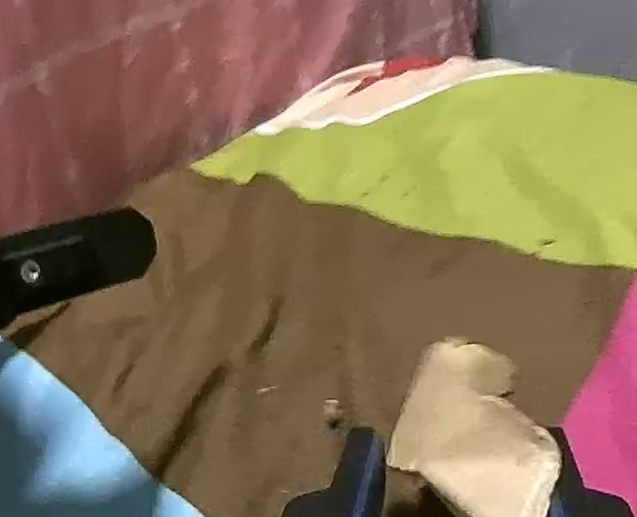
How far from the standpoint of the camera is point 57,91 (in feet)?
1.069

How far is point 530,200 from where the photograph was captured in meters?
0.233

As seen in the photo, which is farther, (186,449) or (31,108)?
(31,108)

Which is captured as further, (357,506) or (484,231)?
(484,231)

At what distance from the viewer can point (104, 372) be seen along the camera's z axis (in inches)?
8.19

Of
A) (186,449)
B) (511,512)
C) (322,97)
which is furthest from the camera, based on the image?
(322,97)

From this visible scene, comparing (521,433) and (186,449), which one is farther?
(186,449)

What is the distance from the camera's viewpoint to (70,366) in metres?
0.216

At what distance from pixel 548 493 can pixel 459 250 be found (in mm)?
139

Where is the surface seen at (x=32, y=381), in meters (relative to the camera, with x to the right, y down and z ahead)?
(-0.116, 0.046, 0.216)

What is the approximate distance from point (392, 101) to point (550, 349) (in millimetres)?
221

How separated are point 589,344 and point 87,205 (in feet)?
1.015

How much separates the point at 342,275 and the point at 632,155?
0.462ft

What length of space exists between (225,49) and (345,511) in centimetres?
37.7

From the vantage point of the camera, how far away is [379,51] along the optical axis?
52.3 cm

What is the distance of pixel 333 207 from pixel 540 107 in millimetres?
126

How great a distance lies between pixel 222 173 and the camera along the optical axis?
0.337 m

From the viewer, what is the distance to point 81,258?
0.437 ft

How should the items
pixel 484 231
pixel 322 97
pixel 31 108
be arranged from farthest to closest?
pixel 322 97, pixel 31 108, pixel 484 231

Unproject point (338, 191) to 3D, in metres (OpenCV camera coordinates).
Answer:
(0.009, -0.031, 0.283)

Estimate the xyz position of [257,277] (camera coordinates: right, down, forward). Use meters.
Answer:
(-0.024, 0.007, 0.237)

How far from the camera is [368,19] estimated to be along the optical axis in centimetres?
50.4

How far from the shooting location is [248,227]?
0.889 ft
